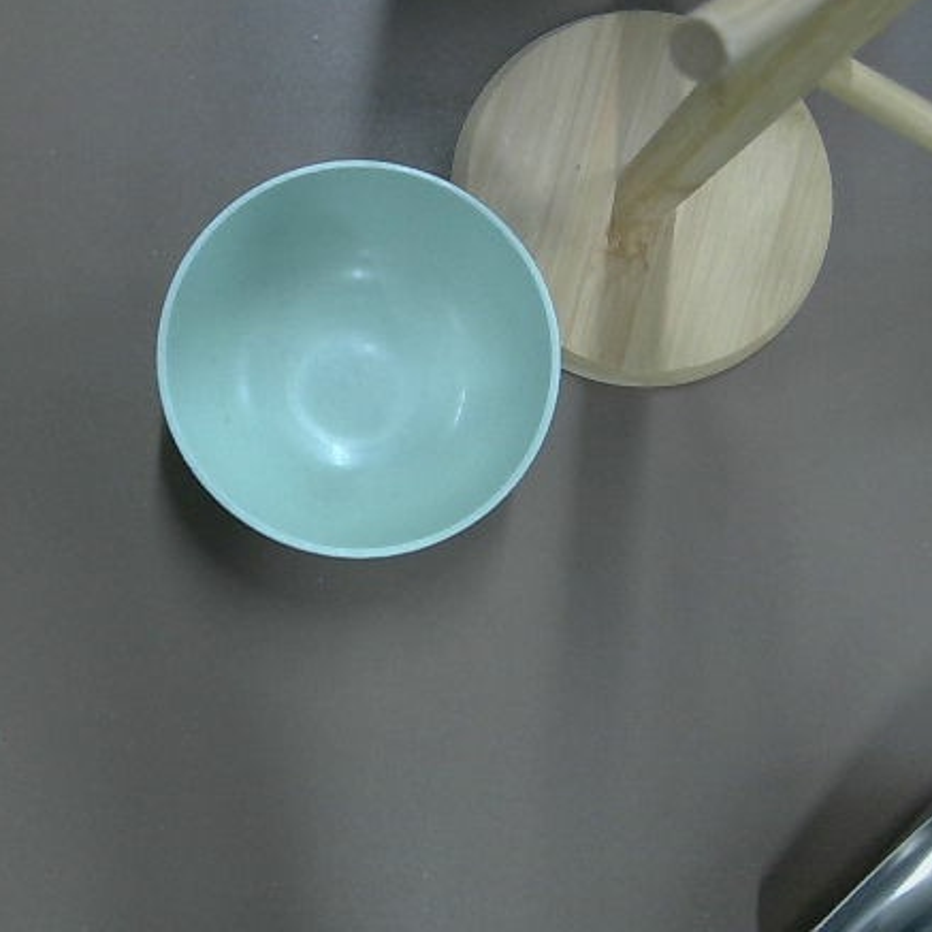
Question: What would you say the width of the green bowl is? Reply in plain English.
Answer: Somewhere near 13.4 cm.

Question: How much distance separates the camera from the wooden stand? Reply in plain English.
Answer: That's 36.3 cm.

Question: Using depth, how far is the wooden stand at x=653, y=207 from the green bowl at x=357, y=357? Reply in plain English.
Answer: They're about 12.2 cm apart.

